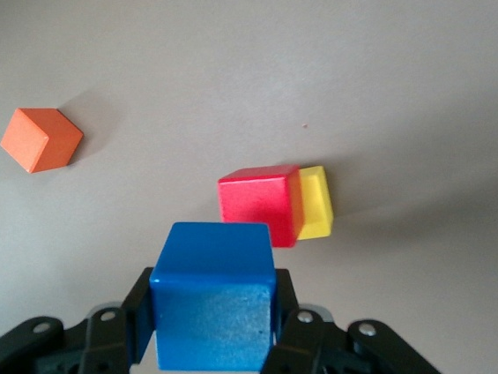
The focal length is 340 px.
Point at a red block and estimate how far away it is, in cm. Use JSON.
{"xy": [261, 193], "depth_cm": 22.3}
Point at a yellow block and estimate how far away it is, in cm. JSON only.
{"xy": [318, 210], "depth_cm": 26.3}
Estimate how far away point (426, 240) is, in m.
0.289
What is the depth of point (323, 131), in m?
0.303
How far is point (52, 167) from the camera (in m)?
0.375
